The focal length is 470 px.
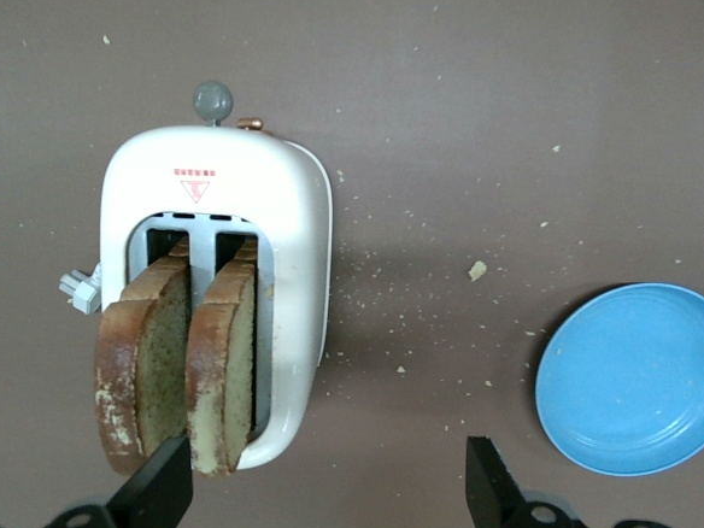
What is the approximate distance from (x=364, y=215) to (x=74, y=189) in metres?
0.268

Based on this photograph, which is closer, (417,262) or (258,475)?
(417,262)

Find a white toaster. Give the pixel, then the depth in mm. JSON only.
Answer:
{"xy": [299, 254], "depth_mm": 284}

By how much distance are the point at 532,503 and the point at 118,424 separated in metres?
0.190

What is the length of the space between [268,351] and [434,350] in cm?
21.4

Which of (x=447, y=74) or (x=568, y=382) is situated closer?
(x=447, y=74)

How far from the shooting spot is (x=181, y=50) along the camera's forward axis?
411 millimetres

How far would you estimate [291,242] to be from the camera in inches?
11.05

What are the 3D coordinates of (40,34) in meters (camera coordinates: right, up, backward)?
(-0.270, 0.199, -0.409)

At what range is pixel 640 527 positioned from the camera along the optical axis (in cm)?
9.5

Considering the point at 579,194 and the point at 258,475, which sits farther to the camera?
the point at 258,475

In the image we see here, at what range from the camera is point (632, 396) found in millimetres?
460

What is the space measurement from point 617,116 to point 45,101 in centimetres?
51.4

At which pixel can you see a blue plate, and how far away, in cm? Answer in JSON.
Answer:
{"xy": [638, 380], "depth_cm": 45.7}

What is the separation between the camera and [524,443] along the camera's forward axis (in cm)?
47.5

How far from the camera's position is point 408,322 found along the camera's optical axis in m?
0.453

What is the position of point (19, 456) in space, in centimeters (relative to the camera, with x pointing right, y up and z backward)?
(-34.2, -19.8, -48.0)

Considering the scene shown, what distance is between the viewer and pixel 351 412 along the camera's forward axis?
47.1cm

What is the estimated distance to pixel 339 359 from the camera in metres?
0.461
